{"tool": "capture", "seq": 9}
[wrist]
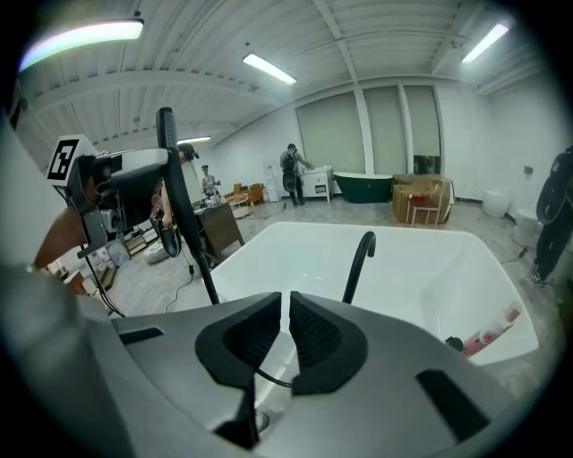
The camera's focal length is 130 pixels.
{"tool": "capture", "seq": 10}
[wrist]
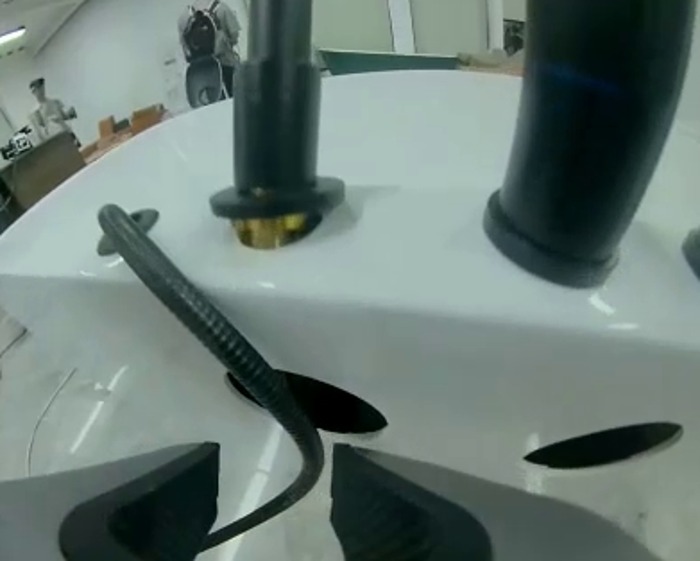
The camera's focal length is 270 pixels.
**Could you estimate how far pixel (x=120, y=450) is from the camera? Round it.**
The camera is 49 centimetres from pixel (x=120, y=450).

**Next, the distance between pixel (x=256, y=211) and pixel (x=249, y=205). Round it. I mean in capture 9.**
My estimate is 83 centimetres.

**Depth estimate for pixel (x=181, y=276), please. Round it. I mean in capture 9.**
Looks like 164 centimetres.

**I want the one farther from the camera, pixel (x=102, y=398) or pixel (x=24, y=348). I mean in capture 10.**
The more distant is pixel (x=24, y=348).

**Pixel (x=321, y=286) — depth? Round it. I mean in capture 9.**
Roughly 101 centimetres from the viewpoint.

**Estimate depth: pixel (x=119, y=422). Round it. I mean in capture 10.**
Depth: 54 centimetres.

